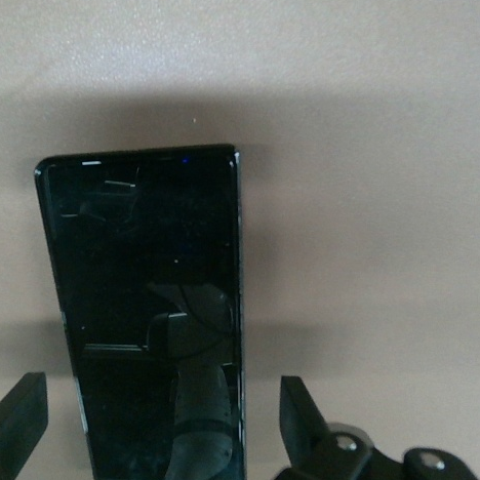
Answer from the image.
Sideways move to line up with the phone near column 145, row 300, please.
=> From here, 0.7 cm left.
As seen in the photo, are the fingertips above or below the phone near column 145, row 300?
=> In the photo, the fingertips are below the phone near column 145, row 300.
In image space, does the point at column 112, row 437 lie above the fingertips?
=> No.
